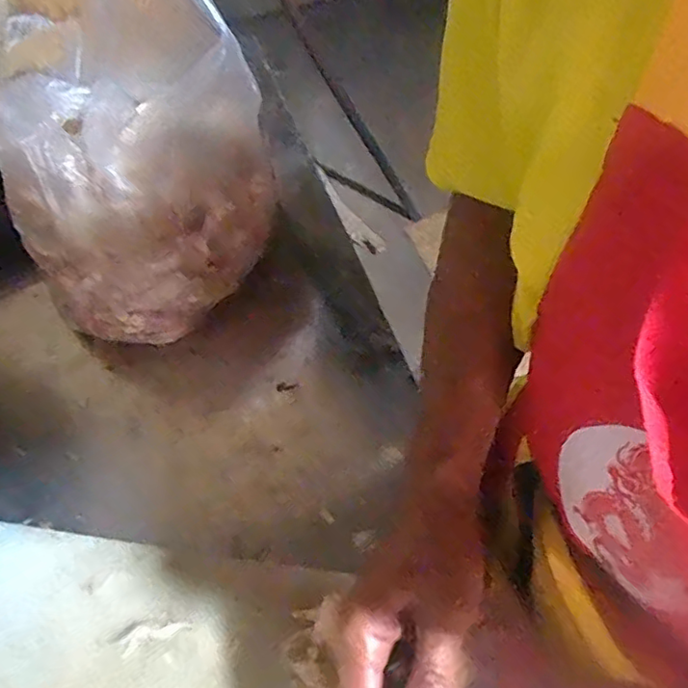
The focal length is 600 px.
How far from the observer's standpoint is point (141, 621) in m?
0.43

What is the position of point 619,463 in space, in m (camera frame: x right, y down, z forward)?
(0.120, 0.052, 0.256)

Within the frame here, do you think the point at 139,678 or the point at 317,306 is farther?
the point at 317,306

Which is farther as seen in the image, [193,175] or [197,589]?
[193,175]

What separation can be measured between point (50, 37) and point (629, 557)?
0.89m

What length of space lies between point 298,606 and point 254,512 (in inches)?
3.25

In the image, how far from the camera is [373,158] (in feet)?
5.18

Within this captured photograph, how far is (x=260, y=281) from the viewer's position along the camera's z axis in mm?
628

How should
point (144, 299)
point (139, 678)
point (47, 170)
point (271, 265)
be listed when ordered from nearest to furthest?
point (139, 678)
point (47, 170)
point (144, 299)
point (271, 265)

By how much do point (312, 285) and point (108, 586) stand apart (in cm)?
35.5

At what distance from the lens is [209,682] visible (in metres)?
0.40

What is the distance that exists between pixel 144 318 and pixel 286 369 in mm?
173

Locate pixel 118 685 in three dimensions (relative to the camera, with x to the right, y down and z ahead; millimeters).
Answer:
(-144, 219, 407)

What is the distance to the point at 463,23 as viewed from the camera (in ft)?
1.03

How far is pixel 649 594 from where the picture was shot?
0.27 metres

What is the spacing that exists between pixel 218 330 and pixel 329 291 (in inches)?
5.53

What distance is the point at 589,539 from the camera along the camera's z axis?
298 millimetres

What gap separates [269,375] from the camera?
670 millimetres

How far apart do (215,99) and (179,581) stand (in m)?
0.39

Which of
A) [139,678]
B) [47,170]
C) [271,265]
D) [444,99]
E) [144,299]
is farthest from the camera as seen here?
[271,265]

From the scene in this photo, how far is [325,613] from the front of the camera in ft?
1.35

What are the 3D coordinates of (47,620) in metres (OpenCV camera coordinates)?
(-0.203, 0.189, 0.437)

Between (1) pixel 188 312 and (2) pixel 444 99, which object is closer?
(2) pixel 444 99
